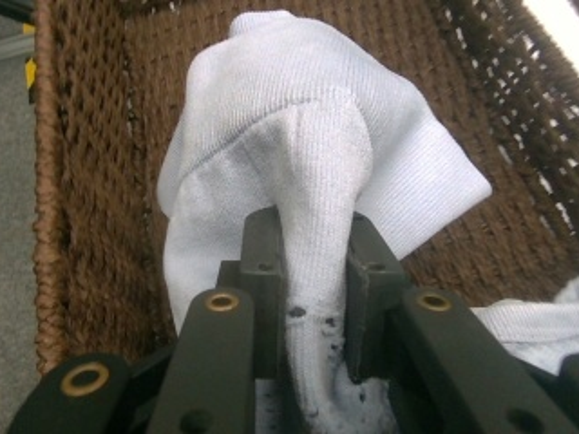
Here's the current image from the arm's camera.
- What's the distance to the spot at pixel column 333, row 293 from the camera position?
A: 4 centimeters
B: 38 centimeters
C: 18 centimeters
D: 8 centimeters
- D
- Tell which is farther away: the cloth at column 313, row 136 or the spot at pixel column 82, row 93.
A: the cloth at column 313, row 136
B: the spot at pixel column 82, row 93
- B
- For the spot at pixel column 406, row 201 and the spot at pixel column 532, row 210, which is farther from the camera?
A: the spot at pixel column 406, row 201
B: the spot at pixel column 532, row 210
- B
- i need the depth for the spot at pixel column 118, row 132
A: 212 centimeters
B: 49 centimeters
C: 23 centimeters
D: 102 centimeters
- C
